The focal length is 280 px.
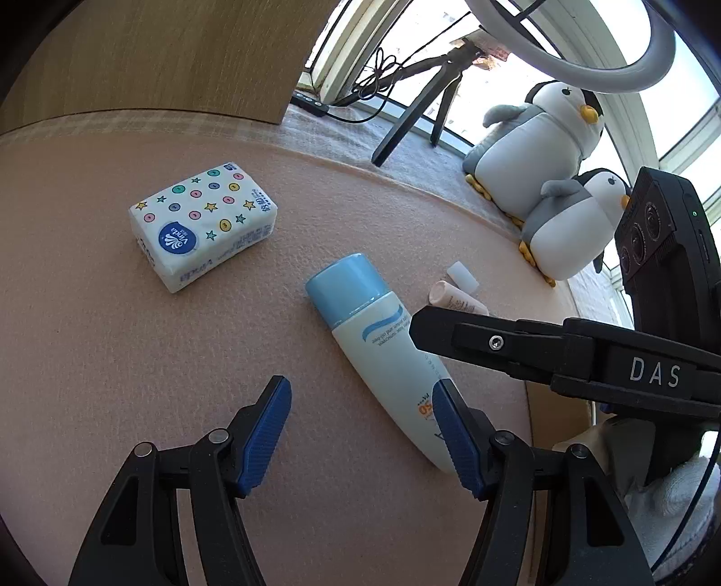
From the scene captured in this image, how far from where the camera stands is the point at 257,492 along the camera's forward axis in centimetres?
10.3

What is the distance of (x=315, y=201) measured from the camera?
0.203 m

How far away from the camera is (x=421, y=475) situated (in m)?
0.145

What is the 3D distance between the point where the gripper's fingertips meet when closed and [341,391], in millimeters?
23

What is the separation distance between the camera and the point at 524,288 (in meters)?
0.314

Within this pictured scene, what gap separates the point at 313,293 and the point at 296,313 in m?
0.018

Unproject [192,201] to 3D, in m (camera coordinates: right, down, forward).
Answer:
(-0.090, -0.056, 0.120)

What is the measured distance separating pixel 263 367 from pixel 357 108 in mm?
378

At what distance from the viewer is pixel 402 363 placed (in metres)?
0.142

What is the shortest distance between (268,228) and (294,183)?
0.227ft

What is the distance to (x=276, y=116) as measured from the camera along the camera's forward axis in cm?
22.4

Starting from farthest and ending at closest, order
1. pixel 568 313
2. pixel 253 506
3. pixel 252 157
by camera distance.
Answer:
pixel 568 313 → pixel 252 157 → pixel 253 506

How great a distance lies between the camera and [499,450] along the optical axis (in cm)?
6.8

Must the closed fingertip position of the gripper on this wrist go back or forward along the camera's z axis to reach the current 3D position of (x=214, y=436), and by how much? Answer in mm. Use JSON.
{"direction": "back", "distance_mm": 58}

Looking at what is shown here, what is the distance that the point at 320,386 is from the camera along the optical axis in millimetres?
143

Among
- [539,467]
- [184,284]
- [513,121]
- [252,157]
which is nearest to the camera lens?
[539,467]

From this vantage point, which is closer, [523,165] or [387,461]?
[387,461]

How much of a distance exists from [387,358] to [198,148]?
219 mm

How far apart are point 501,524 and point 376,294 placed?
123mm

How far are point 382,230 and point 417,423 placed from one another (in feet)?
0.503

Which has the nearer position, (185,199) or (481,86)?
(185,199)

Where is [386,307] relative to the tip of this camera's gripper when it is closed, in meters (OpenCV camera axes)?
(0.014, -0.035, 0.018)

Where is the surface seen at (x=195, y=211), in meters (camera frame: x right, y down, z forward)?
(-0.086, -0.050, 0.119)

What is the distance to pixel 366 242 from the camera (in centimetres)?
20.8

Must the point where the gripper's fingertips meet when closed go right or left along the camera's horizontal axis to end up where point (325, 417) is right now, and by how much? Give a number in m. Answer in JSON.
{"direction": "left", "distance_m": 0.019}

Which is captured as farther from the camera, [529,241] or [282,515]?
[529,241]

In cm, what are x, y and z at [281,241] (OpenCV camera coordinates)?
(-5.2, -4.3, 17.2)
